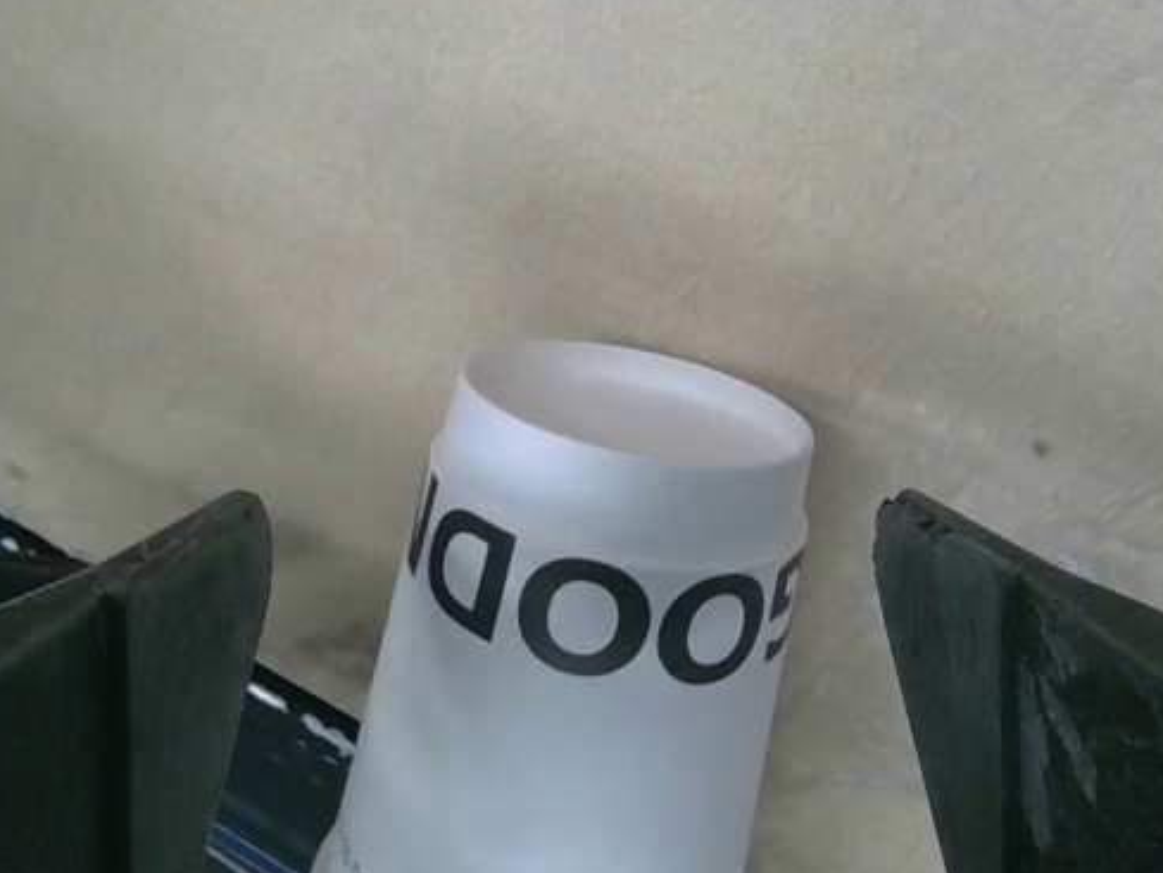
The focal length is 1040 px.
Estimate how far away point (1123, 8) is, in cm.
15.6
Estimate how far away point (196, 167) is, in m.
0.23
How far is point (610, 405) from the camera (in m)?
0.17
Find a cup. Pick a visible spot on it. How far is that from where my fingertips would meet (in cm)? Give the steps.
Where the fingertips would meet: at (571, 513), depth: about 15.0 cm
Cup: at (538, 836), depth: about 15.9 cm
Ahead = object depth - fingertip depth = 15.9 - 15.0 = 0.9 cm
Right of the fingertips: about -0.5 cm
Down from the fingertips: about 5.1 cm
Total distance = sqrt(ahead^2 + right^2 + down^2) = sqrt(0.9^2 + (-0.5)^2 + 5.1^2) = 5.2 cm
